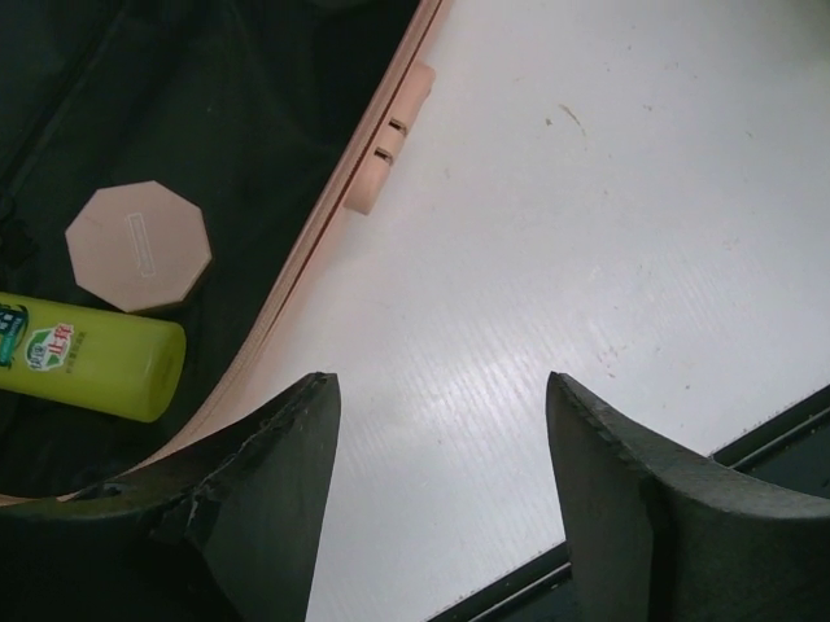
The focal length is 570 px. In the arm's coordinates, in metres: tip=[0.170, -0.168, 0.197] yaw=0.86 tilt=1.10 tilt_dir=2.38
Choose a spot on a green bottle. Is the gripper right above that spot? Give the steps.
Green bottle: pixel (34, 349)
Where the gripper would land: (412, 414)
Offset right in the picture ~ -0.174 m
Offset up in the picture ~ 0.024 m
Picture right, in the arm's axes = (cos(yaw), sin(yaw)) = (cos(0.86), sin(0.86)) = (0.652, 0.758)
Picture up, in the arm's axes = (-sin(yaw), cos(yaw)) = (-0.758, 0.652)
Move = offset right * picture right + offset up * picture up = -0.174 * (0.652, 0.758) + 0.024 * (-0.758, 0.652) = (-0.132, -0.116) m
New position = tip + move = (0.170, -0.168) + (-0.132, -0.116) = (0.038, -0.284) m
Distance to move = sqrt((-0.132)**2 + (-0.116)**2) = 0.176 m
Lined up (within 0.02 m)? 0.176 >= 0.02, so no
